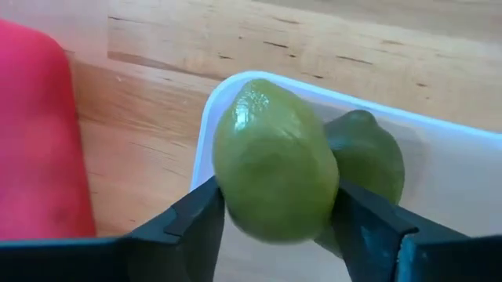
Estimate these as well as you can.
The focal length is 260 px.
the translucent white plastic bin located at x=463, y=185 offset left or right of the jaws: right: 11.4 centimetres
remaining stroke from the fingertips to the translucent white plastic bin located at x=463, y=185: 3.8 centimetres
